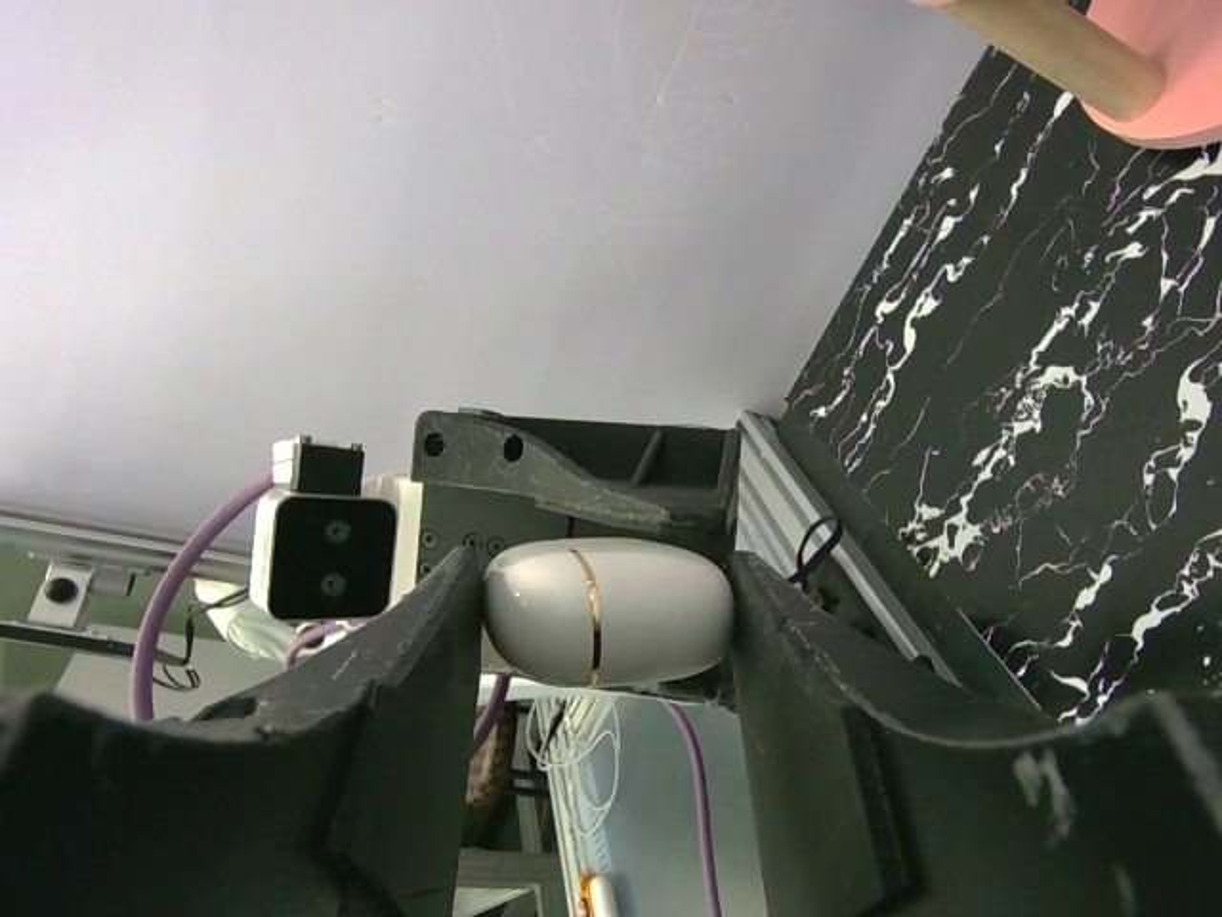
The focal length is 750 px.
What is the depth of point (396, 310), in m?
0.64
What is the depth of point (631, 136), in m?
0.60
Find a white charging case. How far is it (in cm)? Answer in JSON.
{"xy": [583, 610], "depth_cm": 12.2}
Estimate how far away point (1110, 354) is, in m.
0.42
